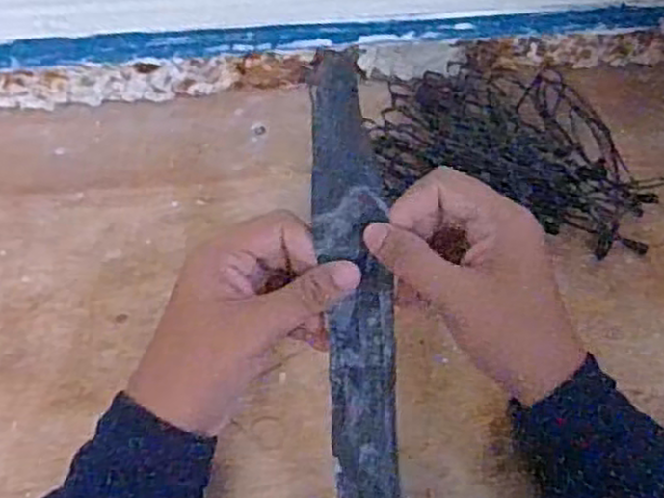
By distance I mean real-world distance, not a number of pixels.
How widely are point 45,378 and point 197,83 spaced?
21.8 cm

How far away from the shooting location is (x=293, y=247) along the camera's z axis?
34.7cm

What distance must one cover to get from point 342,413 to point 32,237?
254 millimetres

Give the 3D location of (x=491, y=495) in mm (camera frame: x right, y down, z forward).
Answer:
(88, 132, 386)

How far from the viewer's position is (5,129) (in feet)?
1.766

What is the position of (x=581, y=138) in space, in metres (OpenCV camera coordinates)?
(0.171, -0.075, 0.475)

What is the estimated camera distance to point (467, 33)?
0.478m

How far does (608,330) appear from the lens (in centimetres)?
42.4

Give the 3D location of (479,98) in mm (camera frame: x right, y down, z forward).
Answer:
(106, -106, 504)

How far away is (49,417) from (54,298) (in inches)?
2.94

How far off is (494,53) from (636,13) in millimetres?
101

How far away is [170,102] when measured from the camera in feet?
1.778

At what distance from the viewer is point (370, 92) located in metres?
0.523

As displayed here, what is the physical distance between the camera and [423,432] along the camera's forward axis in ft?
1.332

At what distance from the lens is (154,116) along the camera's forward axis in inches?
21.10

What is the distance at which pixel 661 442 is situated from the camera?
354 mm

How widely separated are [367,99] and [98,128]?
0.185m
